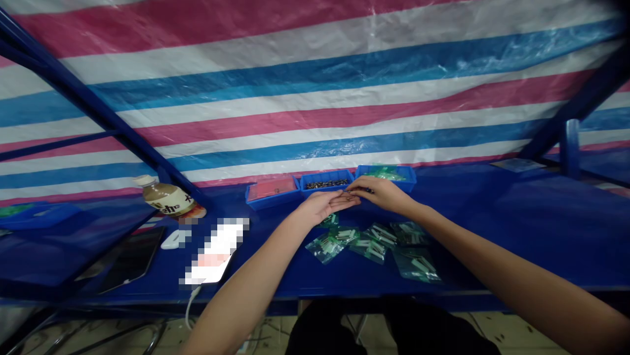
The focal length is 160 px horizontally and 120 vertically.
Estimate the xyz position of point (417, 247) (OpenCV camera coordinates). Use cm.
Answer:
(18.6, 16.7, 27.9)

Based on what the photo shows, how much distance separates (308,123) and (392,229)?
1.426 ft

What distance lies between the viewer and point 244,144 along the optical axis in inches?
20.12

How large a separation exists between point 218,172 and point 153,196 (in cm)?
23.3

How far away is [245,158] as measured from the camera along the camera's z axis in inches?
21.73

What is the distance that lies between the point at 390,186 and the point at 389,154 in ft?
0.965

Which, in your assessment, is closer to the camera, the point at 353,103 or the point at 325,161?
the point at 353,103

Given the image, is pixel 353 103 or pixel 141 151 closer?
pixel 353 103

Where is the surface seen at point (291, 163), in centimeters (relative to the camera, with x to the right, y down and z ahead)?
(-8.6, -6.8, 57.3)

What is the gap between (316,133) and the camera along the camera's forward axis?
514 mm

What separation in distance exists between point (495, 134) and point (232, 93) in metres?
0.747

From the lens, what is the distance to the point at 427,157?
0.512 m

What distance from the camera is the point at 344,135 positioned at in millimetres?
513

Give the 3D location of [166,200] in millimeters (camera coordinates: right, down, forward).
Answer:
(-343, 69, 356)

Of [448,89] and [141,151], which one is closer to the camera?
[448,89]

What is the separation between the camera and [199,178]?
0.567m

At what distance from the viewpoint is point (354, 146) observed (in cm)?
53.4

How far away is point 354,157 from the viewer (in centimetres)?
54.5

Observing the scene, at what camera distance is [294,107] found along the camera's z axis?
438 millimetres

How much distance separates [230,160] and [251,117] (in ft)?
0.693

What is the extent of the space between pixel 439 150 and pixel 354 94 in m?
0.351
